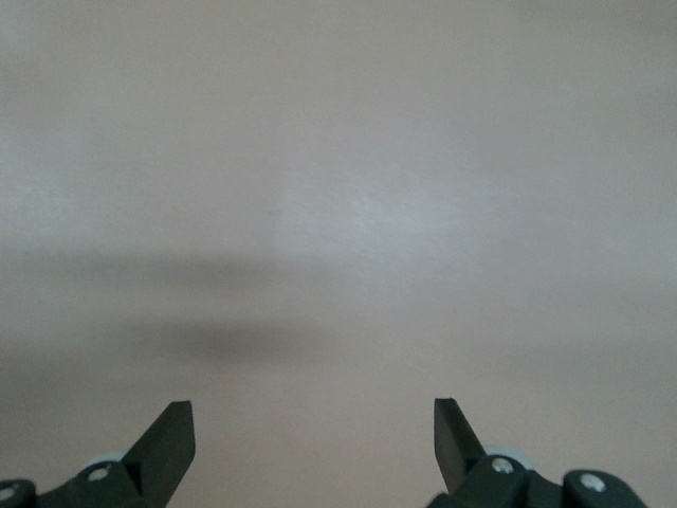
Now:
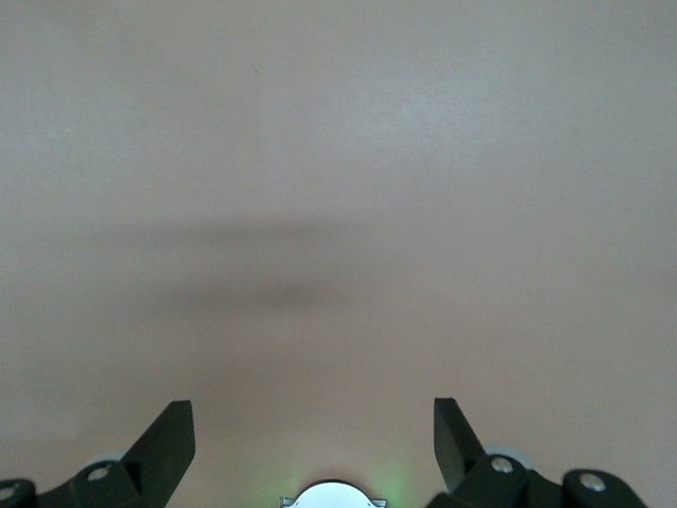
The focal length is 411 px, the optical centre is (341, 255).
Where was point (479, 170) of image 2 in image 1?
[542, 370]
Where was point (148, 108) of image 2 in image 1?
[105, 248]
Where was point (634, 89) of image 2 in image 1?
out of view
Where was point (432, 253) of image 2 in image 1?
hidden
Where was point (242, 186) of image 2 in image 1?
[225, 367]
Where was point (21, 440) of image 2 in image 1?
out of view
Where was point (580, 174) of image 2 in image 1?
[661, 383]
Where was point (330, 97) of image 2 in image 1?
[362, 262]
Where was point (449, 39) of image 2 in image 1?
[515, 209]
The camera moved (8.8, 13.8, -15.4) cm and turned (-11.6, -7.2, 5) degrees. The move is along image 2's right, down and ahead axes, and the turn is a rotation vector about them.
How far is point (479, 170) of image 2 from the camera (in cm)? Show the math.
Match in image 1: (542, 370)
Lens distortion: small
Corrected for the turn = (542, 370) rotated by (11.6, 7.2, -5) degrees = (609, 268)
Shift in x = 609 - 479 = 130 px
Pixels from centre = 609 - 341 = 268 px
Depth = (focal length * move right - pixels from centre * move ahead) / shift = (411 * 8.8 - 268 * (-15.4)) / 130 = (3616.8 - (-4127.2)) / 130 = 7744 / 130 = 59.6 cm
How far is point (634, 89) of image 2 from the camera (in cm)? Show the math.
Match in image 1: out of view, so can't triangulate
Depth: about 55.6 cm
